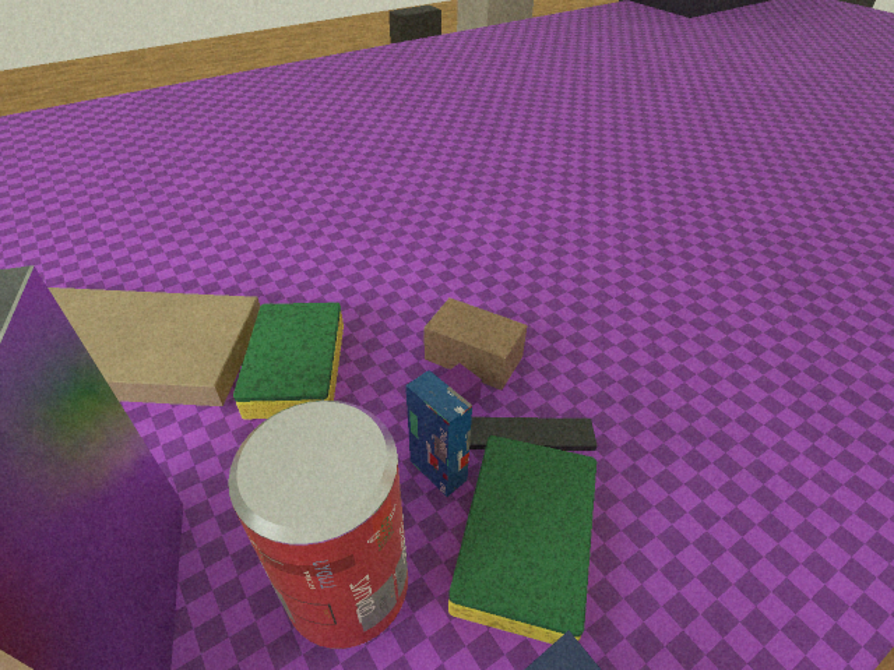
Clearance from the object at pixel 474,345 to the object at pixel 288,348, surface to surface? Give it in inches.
2.6
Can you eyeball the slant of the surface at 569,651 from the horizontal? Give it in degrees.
0
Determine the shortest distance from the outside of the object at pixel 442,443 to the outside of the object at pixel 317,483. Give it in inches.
1.7
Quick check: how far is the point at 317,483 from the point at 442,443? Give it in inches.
4.3
